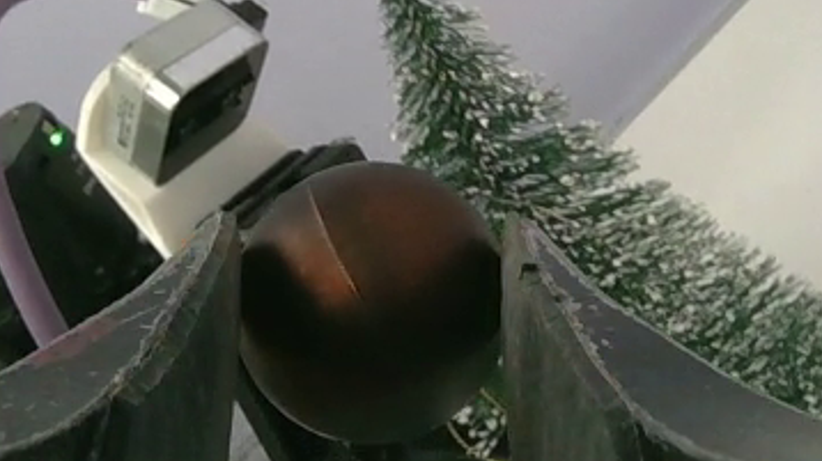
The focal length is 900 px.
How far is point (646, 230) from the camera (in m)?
0.226
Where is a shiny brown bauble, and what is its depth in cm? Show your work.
Location: (368, 338)
Edge pixels: (370, 163), (370, 443)
Size in the image = 443 - 163 = 280 px
True size ≈ 4.4 cm
Distance = focal length × true size / size in the image = 900 × 4.4 / 280 = 14.1 cm
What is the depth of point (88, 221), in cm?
30.2
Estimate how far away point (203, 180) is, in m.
0.272
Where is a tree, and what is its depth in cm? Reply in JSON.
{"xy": [481, 122], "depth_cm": 22.8}
